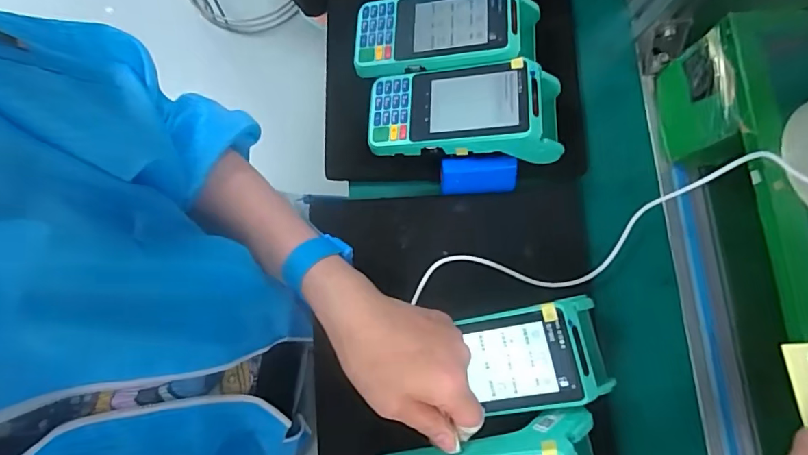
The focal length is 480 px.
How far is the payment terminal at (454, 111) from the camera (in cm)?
43.0
